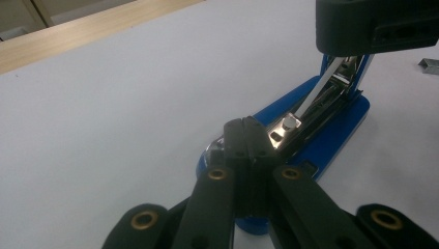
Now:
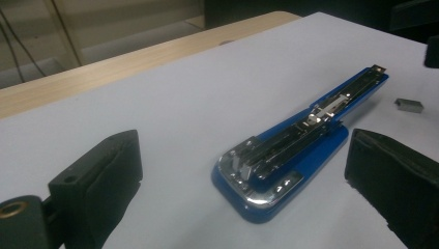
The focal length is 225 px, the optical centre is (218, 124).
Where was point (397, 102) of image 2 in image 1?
[422, 63]
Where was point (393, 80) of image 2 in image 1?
hidden
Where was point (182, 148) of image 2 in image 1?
[158, 135]
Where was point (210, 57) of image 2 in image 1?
[193, 15]
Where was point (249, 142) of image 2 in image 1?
[244, 124]
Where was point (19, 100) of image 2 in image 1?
out of view
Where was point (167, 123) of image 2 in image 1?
[138, 102]
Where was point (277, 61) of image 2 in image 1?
[275, 18]
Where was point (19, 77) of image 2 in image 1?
out of view
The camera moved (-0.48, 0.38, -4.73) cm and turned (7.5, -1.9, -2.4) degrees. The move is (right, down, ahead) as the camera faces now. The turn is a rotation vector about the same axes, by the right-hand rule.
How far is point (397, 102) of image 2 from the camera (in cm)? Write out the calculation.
In image 1: (422, 63)
Lens distortion: small
Corrected for the turn = (422, 63) rotated by (-7.5, 1.9, 2.4) degrees = (433, 101)
Parallax in x = 433 - 397 = 36 px
Pixels from centre = 433 - 218 = 215 px
Depth = (focal length * move right - pixels from centre * move ahead) / parallax = (225 * (-0.48) - 215 * (-4.73)) / 36 = (-108 - (-1016.95)) / 36 = 908.95 / 36 = 25.2 cm
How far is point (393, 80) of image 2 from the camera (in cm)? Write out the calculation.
In image 1: hidden, so can't triangulate
Depth ~ 29.9 cm
